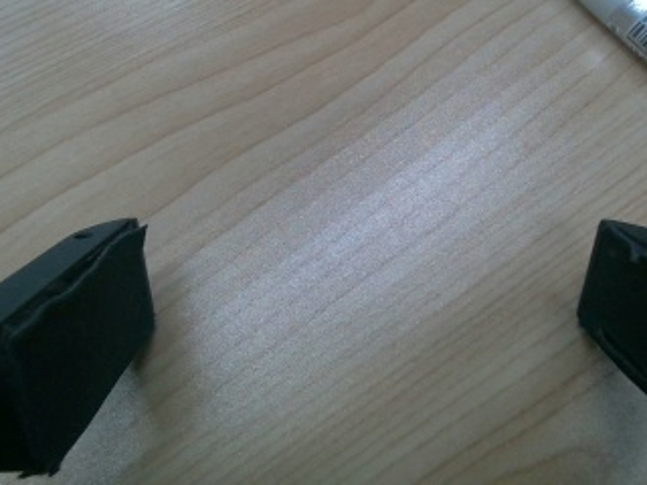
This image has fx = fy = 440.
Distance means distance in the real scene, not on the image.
distance the spot at 310,126 to the spot at 75,354: 0.077 m
distance the spot at 213,227 to the spot at 595,389: 0.092 m
distance the spot at 118,279 to the spot at 296,75: 0.077 m
